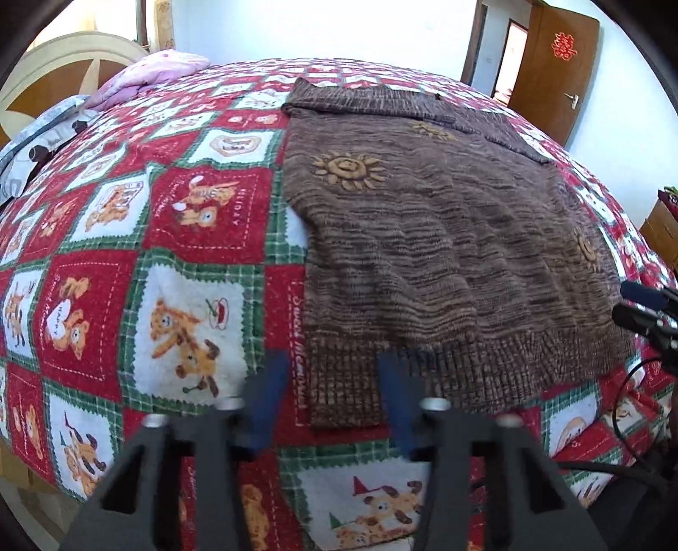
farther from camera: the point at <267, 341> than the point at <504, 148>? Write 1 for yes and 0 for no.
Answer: 0
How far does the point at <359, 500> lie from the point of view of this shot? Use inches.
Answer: approx. 3.4 inches
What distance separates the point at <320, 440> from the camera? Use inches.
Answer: approx. 3.9 inches
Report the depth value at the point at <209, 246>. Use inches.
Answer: approx. 5.4 inches
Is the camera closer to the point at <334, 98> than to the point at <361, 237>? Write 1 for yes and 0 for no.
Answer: 0
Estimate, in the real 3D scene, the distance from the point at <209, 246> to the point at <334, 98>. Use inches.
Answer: approx. 11.1 inches
